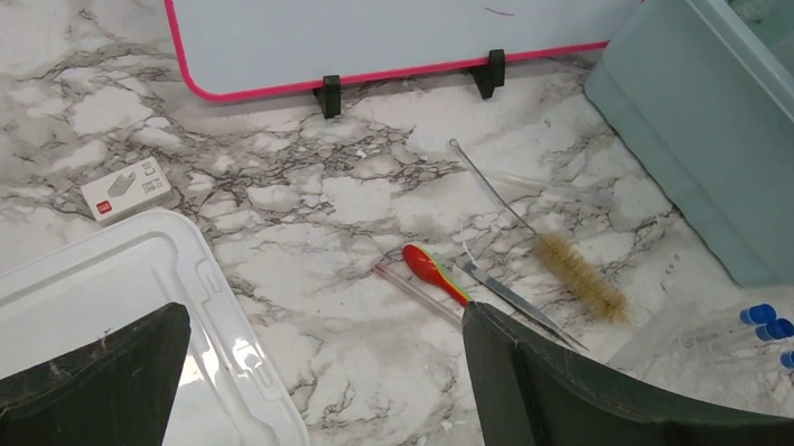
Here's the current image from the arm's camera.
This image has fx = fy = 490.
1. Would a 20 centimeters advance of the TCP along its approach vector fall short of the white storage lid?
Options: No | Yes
No
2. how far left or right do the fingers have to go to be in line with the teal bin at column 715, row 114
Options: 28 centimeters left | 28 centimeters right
28 centimeters right
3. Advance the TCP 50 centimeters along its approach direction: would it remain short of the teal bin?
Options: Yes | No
No
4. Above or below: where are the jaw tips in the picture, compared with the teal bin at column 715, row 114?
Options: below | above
below
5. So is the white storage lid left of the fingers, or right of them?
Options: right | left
left
